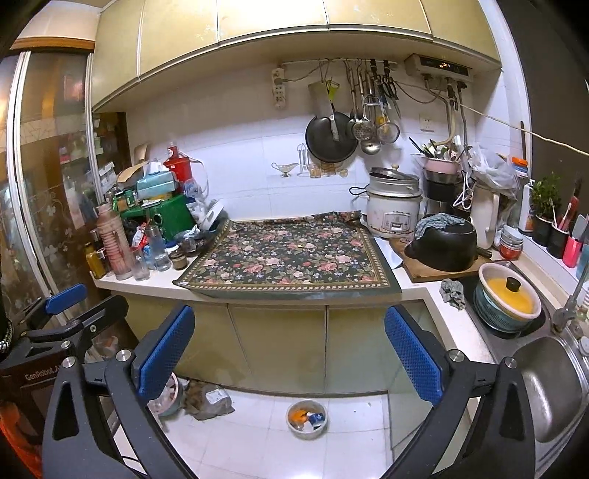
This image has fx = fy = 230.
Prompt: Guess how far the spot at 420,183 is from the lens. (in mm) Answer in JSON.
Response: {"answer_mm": 971}

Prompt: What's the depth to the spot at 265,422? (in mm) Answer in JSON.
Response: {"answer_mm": 873}

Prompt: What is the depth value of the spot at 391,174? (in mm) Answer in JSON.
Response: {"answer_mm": 786}

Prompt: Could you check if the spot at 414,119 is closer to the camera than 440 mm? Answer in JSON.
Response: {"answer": false}

